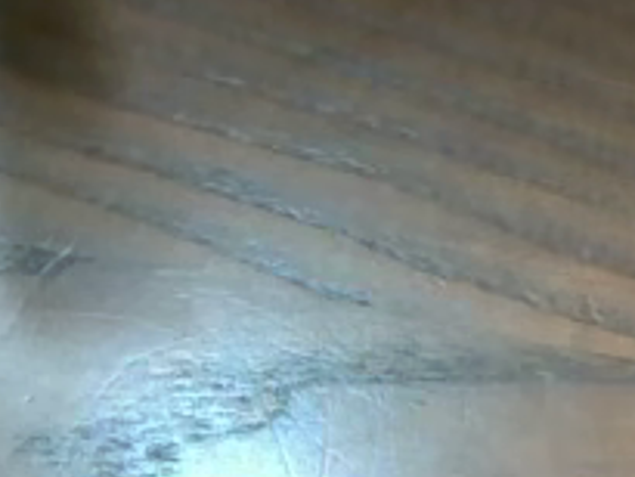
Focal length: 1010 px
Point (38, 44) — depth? The camera is 14.7 cm from point (38, 44).
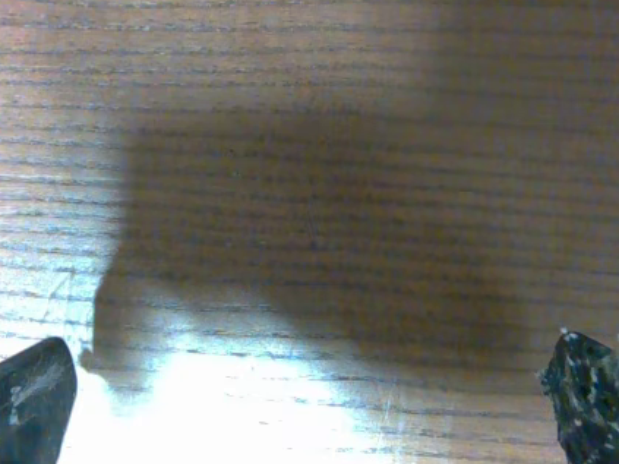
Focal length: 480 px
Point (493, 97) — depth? The camera is 9.6 cm from point (493, 97).
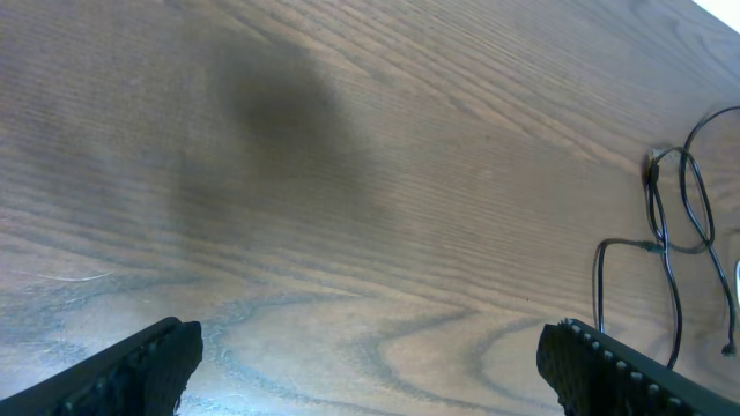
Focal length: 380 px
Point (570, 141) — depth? The camera is 41.1 cm from point (570, 141).
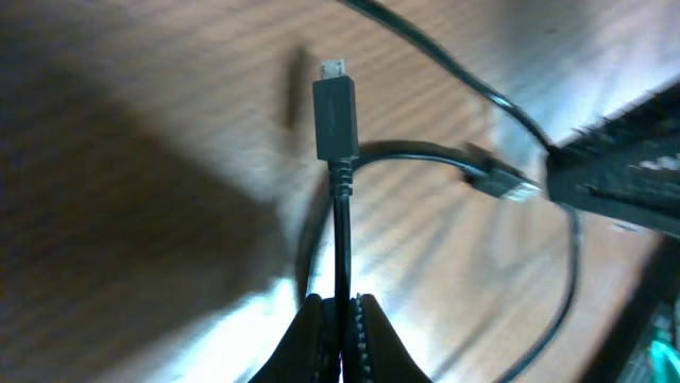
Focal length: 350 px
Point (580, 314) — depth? The camera is 23.9 cm from point (580, 314).
